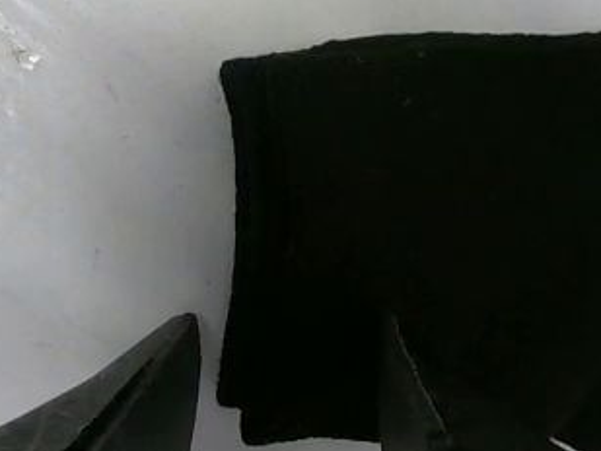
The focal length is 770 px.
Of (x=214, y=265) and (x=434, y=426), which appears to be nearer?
(x=434, y=426)

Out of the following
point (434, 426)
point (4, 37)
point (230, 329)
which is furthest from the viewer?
point (230, 329)

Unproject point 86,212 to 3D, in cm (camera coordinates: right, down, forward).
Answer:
(-3.9, -0.2, 14.2)

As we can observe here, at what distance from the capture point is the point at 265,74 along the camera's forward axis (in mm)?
140

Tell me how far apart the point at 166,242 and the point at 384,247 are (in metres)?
0.043

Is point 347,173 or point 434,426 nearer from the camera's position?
point 434,426

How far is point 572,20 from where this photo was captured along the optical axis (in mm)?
150

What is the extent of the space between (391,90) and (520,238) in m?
0.041

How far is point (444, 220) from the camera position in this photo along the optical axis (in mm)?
153

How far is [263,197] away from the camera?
0.146m

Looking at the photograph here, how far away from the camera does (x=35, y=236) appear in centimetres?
14.1

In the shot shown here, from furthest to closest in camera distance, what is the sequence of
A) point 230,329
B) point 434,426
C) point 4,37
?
point 230,329 → point 4,37 → point 434,426

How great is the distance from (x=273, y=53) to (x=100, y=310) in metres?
0.059

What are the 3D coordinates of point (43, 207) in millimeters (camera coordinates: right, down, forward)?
(-47, -3, 140)

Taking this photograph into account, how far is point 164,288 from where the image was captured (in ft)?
0.488

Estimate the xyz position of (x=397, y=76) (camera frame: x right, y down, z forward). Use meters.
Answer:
(0.018, -0.028, 0.144)

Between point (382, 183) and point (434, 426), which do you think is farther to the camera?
point (382, 183)

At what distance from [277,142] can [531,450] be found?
0.078 m

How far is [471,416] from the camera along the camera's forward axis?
0.094 metres

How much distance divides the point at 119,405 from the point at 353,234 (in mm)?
66

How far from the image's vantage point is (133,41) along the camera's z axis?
13.6cm

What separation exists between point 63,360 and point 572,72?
0.375 feet

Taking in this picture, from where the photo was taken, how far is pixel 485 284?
0.158 metres
